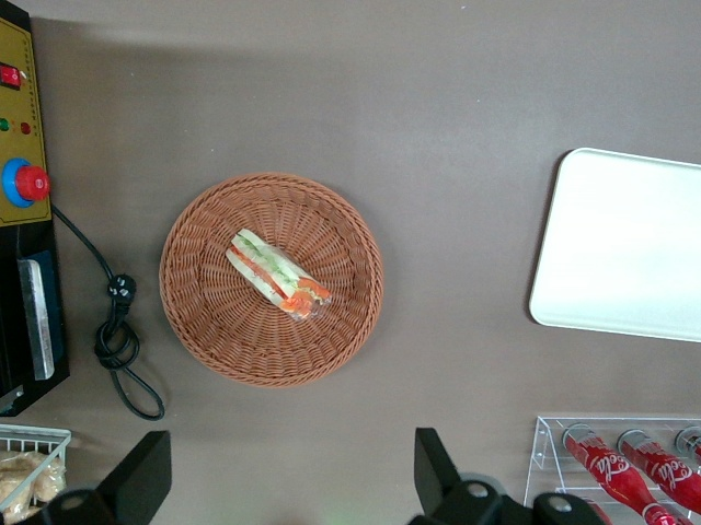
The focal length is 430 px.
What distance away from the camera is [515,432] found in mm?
676

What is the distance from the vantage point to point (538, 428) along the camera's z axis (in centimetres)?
67.7

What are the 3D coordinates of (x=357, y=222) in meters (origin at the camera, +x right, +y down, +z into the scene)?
(0.005, -0.061, 0.568)

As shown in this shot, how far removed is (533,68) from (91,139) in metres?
0.611

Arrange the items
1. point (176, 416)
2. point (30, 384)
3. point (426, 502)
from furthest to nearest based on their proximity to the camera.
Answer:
point (176, 416) > point (30, 384) > point (426, 502)

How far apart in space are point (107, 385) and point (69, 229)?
0.232m

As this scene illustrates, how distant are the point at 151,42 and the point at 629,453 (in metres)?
0.921

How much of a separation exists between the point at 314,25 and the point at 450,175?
0.272 meters

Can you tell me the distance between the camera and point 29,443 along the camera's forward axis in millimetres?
616

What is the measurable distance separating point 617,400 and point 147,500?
0.750 meters

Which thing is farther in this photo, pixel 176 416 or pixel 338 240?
pixel 176 416

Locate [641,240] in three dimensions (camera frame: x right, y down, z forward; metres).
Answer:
(0.433, -0.043, 0.636)

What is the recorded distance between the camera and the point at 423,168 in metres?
0.600

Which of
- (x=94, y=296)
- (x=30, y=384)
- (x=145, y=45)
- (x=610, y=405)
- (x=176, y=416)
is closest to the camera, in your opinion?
(x=30, y=384)

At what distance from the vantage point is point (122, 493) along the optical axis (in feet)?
0.355

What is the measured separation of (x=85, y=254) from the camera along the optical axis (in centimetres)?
58.5

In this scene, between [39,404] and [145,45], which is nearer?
[145,45]

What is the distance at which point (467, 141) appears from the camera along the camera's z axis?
597 millimetres

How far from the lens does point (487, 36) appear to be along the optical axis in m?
0.575

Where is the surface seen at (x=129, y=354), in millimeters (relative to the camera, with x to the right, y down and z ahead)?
(-321, 125, 607)

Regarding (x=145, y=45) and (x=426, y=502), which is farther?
(x=145, y=45)

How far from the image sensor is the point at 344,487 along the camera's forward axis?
0.674m

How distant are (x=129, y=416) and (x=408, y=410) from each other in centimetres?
42.0
